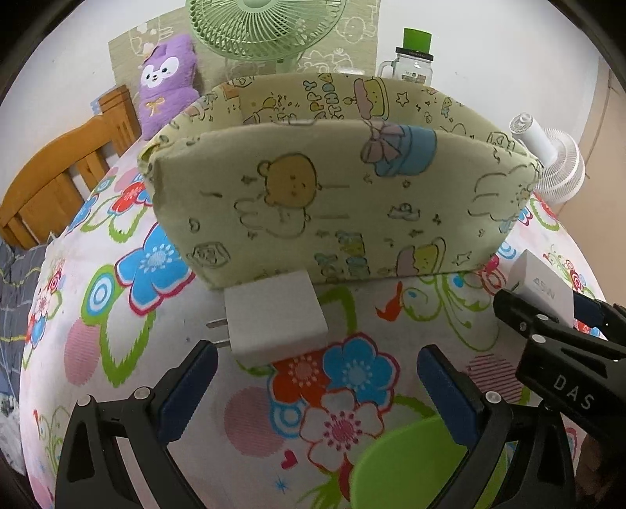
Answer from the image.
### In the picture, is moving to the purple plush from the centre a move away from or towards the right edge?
away from

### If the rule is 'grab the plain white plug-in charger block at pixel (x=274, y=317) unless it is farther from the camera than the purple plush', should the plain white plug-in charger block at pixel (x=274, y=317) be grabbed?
yes

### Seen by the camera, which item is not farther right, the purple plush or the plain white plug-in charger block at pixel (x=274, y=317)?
the purple plush

